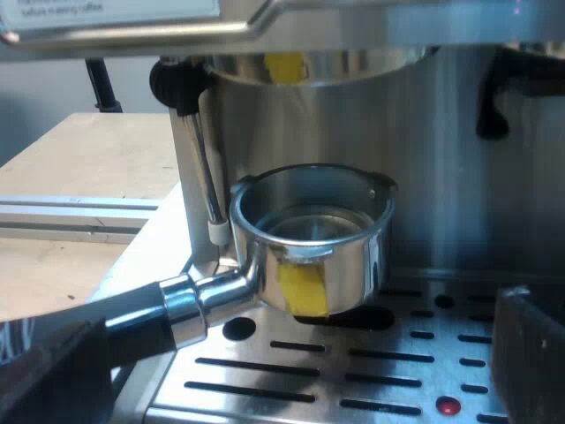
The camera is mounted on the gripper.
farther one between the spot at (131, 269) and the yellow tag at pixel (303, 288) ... The spot at (131, 269).
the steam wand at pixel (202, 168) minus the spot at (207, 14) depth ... 15 centimetres.
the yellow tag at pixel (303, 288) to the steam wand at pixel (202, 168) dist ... 14 centimetres.
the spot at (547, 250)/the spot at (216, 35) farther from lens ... The spot at (547, 250).
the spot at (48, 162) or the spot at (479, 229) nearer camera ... The spot at (479, 229).
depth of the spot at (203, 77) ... 28 centimetres.
